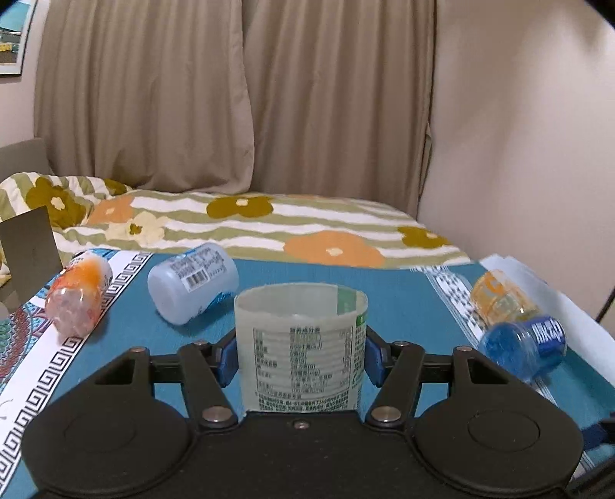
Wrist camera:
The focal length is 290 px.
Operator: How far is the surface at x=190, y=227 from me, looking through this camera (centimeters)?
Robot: Close to 92.8 cm.
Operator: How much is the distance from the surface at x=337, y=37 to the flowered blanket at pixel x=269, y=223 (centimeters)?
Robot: It's about 101.2 cm.
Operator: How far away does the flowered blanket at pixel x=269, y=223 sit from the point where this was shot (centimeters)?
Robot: 97.3 cm, roughly.
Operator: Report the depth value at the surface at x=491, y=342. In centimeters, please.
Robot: Roughly 20.9 cm.
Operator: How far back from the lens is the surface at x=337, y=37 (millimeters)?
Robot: Depth: 1052 mm.
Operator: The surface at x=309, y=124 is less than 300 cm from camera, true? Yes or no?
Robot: Yes.
